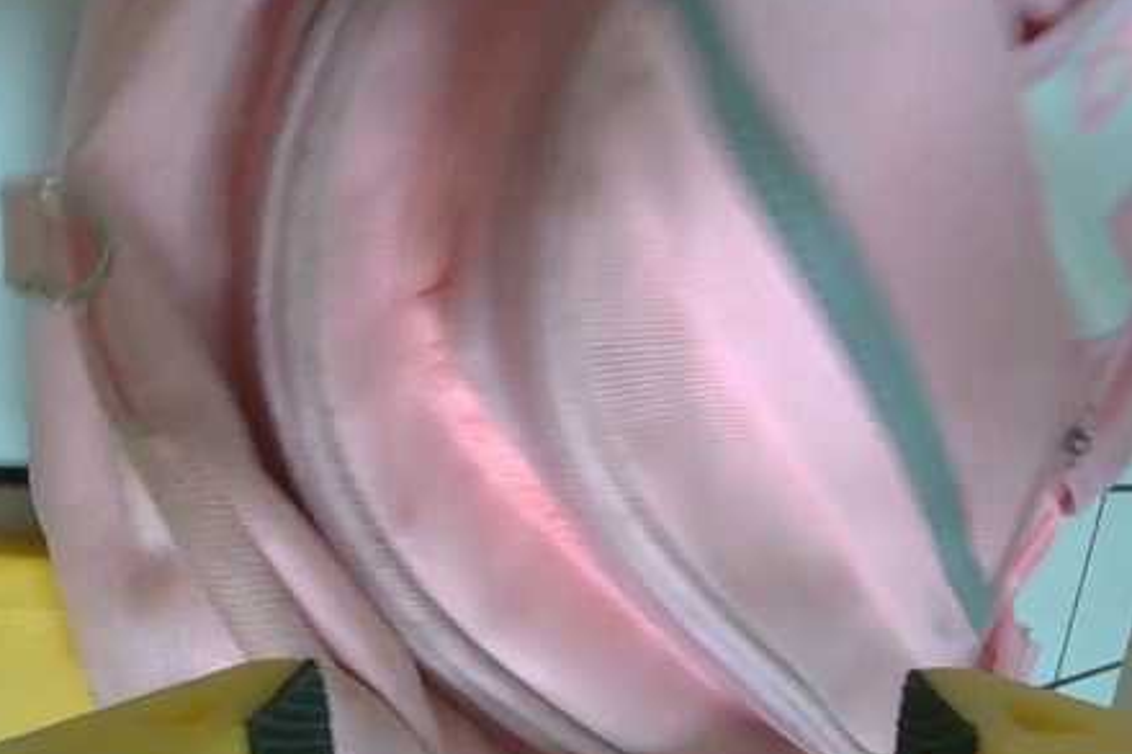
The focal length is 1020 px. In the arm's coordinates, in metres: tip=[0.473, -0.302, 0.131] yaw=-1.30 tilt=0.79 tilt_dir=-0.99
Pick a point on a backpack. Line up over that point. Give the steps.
Backpack: at (649, 191)
Where the gripper would land: (328, 541)
Offset right in the image ≈ 0.043 m
Offset up in the image ≈ 0.043 m
Image right, in the arm's axes = (cos(yaw), sin(yaw)) = (cos(-1.30), sin(-1.30)) = (0.267, -0.964)
Image up, in the arm's axes = (-sin(yaw), cos(yaw)) = (0.964, 0.267)
Move = offset right × image right + offset up × image up = 0.043 × (0.267, -0.964) + 0.043 × (0.964, 0.267) = (0.053, -0.030) m
Goal = tip + move = (0.473, -0.302) + (0.053, -0.030) = (0.526, -0.332) m
Distance to move = √(0.053² + (-0.030)²) = 0.061 m
Lined up already (within 0.02 m)? 0.061 ≥ 0.02, so no
